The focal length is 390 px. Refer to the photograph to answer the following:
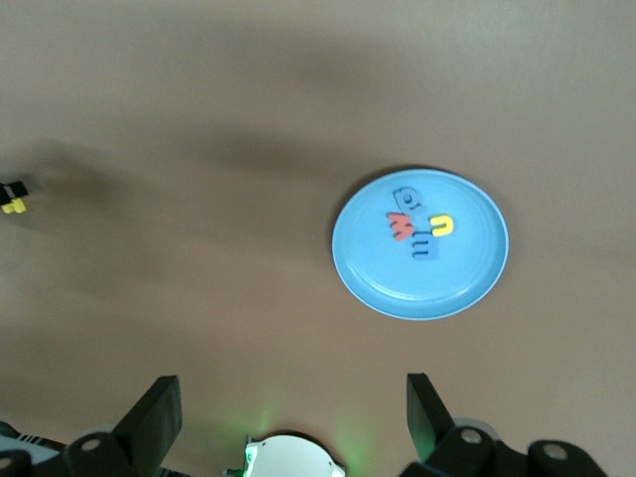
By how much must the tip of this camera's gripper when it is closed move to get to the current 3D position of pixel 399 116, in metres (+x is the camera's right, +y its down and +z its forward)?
(0.094, -0.189, 0.238)

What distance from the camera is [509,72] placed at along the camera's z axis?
364 millimetres

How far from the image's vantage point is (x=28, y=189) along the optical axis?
1.761 feet

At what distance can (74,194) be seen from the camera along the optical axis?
526 mm

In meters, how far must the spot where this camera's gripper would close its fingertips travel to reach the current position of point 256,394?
0.531

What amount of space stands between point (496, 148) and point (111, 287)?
571 mm

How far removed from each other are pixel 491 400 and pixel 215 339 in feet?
1.400

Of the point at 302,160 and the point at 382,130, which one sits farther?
the point at 302,160

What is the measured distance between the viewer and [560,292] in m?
0.459

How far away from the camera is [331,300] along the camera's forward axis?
0.529 meters

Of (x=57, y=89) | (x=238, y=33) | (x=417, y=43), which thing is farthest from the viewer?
(x=57, y=89)

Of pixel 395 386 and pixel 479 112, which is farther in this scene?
pixel 395 386

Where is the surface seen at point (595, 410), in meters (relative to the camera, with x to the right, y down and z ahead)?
(0.385, 0.239, 0.532)

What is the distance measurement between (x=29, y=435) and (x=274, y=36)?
1001 millimetres

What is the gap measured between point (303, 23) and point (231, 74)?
0.309ft

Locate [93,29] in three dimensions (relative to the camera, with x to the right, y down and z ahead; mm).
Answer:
(-248, -231, 417)

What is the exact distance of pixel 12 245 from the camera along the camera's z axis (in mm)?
594

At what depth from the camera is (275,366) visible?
0.608m

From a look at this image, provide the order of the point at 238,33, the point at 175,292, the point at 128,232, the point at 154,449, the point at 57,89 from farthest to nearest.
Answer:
1. the point at 175,292
2. the point at 128,232
3. the point at 57,89
4. the point at 238,33
5. the point at 154,449

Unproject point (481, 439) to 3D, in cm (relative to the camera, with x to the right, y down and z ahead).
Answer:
(4.3, 5.3, 10.1)

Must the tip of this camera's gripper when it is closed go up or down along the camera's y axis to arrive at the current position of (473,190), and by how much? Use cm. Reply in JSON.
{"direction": "up", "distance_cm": 11.2}

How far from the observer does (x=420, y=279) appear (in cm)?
47.8

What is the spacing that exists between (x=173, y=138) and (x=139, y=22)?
0.124 m

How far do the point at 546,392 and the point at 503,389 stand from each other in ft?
0.182

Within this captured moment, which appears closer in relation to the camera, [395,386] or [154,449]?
[154,449]

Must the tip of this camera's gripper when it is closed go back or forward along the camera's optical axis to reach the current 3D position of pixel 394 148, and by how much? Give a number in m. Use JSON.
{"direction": "forward", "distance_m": 0.254}

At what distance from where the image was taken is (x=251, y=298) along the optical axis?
55.3cm
